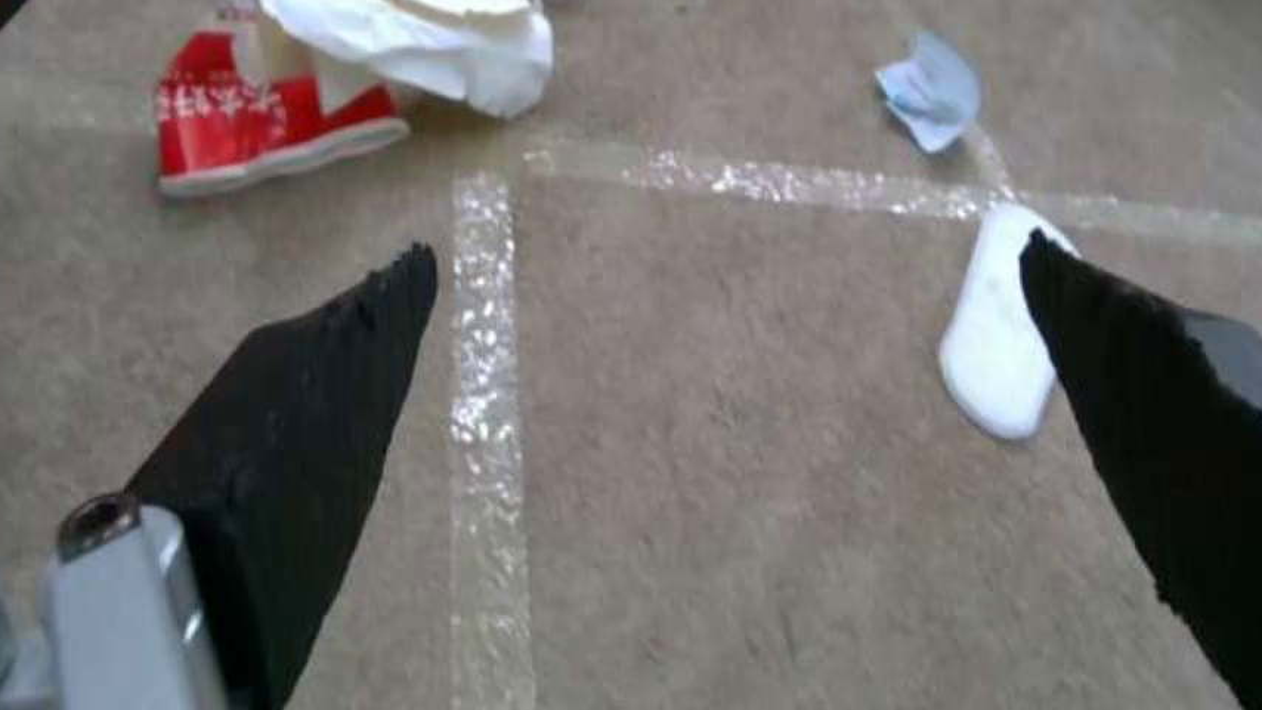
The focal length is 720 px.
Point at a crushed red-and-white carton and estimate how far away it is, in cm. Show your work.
Location: (291, 82)
Edges: (156, 108), (541, 14)
Size in pixels = √((541 - 156)² + (108 - 14)²) = 396 px
Real size ≈ 28.0 cm
Distance from the camera = focal length · real size / size in pixels = 720 · 28.0 / 396 = 50.9 cm
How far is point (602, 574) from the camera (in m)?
0.41
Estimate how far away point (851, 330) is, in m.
0.58
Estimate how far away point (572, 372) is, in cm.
48.5
